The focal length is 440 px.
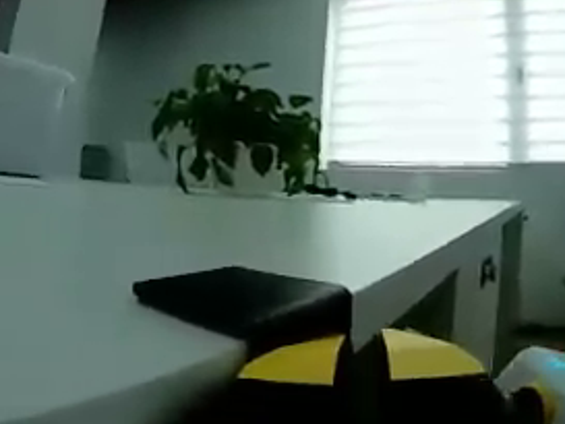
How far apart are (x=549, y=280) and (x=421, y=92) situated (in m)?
1.337

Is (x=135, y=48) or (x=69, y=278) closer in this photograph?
(x=69, y=278)

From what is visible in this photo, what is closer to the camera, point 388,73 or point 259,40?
point 388,73

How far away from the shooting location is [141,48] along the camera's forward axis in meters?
3.776

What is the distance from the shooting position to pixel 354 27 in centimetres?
267.8

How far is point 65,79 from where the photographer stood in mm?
870

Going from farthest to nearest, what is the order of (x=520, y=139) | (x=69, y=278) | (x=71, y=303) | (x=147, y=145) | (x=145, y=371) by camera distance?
(x=520, y=139)
(x=147, y=145)
(x=69, y=278)
(x=71, y=303)
(x=145, y=371)

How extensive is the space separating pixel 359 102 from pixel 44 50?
2.254 metres

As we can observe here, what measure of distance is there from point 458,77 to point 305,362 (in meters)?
2.558

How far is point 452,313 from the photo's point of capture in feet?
1.134

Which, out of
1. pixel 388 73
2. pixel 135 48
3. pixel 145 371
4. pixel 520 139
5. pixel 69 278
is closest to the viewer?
pixel 145 371

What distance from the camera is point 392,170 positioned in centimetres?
251.7

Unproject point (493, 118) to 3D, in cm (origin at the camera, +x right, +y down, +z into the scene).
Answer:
(117.4, -49.5, 220.1)

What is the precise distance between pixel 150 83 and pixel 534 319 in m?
3.465

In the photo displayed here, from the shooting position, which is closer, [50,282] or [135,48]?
[50,282]

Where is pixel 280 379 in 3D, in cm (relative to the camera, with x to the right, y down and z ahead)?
(-0.2, 3.7, 9.2)

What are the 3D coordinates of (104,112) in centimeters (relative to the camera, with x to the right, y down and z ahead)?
(-180.4, -89.4, 404.5)

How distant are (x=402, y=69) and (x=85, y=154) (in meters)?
3.209

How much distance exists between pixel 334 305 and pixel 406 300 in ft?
0.323

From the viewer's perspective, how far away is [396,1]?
2510 mm

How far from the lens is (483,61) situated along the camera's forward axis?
2.217 metres

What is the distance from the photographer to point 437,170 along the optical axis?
2.363m

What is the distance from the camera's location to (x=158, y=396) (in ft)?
0.257
